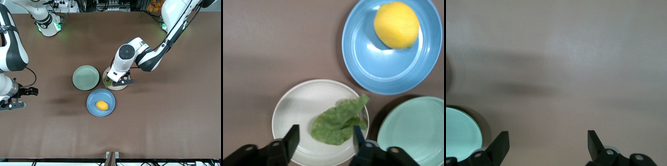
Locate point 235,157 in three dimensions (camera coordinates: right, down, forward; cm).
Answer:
(-7.0, 5.2, 9.4)

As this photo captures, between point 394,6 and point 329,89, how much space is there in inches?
7.07

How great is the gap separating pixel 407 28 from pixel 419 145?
0.286 meters

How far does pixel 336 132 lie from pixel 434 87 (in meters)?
0.247

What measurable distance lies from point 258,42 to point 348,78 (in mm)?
189

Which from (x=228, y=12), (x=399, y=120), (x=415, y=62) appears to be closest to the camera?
(x=228, y=12)

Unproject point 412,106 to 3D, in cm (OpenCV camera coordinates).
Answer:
(17.7, 5.0, 30.2)

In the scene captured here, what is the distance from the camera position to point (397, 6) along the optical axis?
0.203 m

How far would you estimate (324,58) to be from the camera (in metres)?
0.268

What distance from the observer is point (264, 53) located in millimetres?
256

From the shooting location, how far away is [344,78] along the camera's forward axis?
281mm

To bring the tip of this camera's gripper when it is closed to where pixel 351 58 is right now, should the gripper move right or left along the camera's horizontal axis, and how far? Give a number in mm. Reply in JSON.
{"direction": "right", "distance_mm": 42}

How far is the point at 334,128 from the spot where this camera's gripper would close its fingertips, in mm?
127

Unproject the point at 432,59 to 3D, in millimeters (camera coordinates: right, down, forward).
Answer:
(196, -49, 264)

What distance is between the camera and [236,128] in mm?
281

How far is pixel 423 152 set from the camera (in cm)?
33.3

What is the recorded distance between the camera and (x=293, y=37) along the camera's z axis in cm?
25.5

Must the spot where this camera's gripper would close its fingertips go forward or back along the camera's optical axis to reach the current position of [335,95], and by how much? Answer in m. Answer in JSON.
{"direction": "forward", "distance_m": 0.115}

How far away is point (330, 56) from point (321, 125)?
14.4 centimetres

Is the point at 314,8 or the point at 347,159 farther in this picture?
the point at 347,159

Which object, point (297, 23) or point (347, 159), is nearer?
point (297, 23)

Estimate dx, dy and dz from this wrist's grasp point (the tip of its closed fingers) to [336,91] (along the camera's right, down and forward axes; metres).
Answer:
(0.014, -0.049, 0.111)

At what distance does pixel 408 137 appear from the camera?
1.057 feet

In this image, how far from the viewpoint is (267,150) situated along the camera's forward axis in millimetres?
106

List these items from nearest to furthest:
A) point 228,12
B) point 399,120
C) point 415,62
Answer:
point 228,12, point 415,62, point 399,120
